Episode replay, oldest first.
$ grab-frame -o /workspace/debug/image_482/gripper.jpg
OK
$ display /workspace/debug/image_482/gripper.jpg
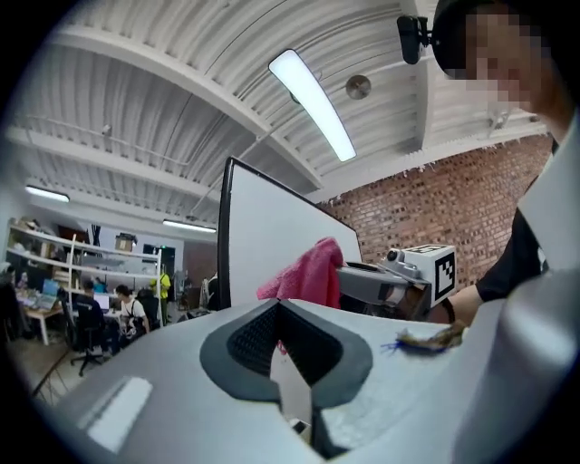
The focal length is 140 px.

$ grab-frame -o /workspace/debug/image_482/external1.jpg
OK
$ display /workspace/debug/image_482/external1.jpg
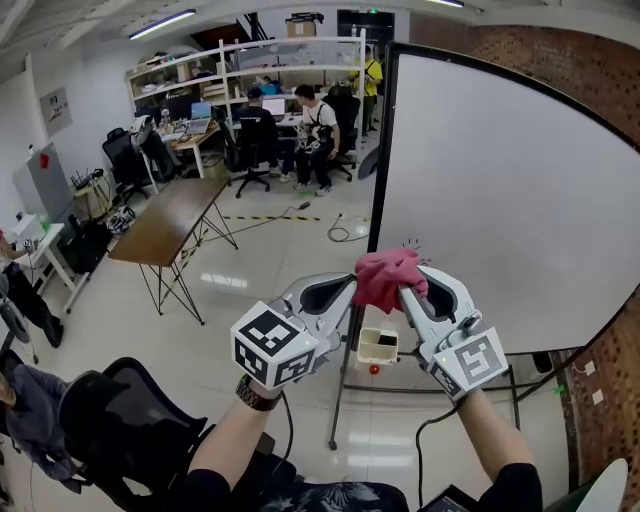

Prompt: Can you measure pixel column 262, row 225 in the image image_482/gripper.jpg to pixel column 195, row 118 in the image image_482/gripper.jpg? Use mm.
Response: The straight-line distance between pixel column 262, row 225 in the image image_482/gripper.jpg and pixel column 195, row 118 in the image image_482/gripper.jpg is 1655 mm.

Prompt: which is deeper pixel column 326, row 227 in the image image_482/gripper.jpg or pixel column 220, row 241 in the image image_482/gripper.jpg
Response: From the camera's viewpoint, the farther of pixel column 326, row 227 in the image image_482/gripper.jpg and pixel column 220, row 241 in the image image_482/gripper.jpg is pixel column 326, row 227 in the image image_482/gripper.jpg.

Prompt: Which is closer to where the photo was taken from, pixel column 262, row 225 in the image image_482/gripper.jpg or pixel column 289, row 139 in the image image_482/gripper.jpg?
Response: Depth-wise, of pixel column 262, row 225 in the image image_482/gripper.jpg and pixel column 289, row 139 in the image image_482/gripper.jpg, the nearer is pixel column 262, row 225 in the image image_482/gripper.jpg.

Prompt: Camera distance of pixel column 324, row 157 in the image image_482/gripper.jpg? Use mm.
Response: The distance between the camera and pixel column 324, row 157 in the image image_482/gripper.jpg comes out to 1838 mm.

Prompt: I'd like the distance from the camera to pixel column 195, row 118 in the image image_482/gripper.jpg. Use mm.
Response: The estimated depth of pixel column 195, row 118 in the image image_482/gripper.jpg from the camera is 1014 mm.

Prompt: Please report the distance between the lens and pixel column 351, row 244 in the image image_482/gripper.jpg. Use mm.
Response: The z-distance from the camera to pixel column 351, row 244 in the image image_482/gripper.jpg is 1004 mm.

